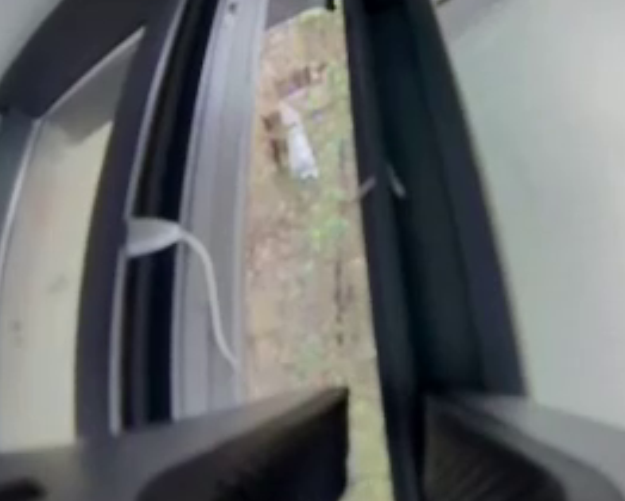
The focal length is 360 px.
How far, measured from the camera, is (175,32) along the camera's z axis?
0.774 ft

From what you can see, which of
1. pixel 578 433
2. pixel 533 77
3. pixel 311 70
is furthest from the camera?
pixel 311 70

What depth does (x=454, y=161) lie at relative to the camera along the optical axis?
0.123 meters

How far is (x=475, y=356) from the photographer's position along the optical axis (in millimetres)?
112

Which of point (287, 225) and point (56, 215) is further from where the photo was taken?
point (287, 225)

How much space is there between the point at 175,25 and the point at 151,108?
0.258 feet

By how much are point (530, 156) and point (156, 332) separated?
391mm

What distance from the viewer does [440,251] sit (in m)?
0.123

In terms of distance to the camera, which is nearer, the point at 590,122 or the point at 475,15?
the point at 590,122

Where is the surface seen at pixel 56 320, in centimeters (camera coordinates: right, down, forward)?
(-55.2, 15.7, 71.5)

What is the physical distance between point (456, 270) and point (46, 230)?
87.5 cm

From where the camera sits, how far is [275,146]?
1.729 metres

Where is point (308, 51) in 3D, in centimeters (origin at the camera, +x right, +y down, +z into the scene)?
(-5.6, -129.3, 214.7)

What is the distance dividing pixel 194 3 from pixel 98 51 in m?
0.431

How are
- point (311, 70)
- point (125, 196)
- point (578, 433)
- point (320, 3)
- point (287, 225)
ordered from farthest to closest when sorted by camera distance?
point (311, 70) → point (287, 225) → point (125, 196) → point (320, 3) → point (578, 433)

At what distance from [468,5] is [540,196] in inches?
11.80

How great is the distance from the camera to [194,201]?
0.211m

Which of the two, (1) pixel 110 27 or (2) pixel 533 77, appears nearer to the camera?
(2) pixel 533 77

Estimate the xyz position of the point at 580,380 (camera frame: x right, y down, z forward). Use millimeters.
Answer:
(251, 133, 279)

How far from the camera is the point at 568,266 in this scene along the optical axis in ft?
0.993

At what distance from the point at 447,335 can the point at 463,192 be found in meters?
0.052

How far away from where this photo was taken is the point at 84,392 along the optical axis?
0.200 m

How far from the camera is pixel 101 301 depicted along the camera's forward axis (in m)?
0.197
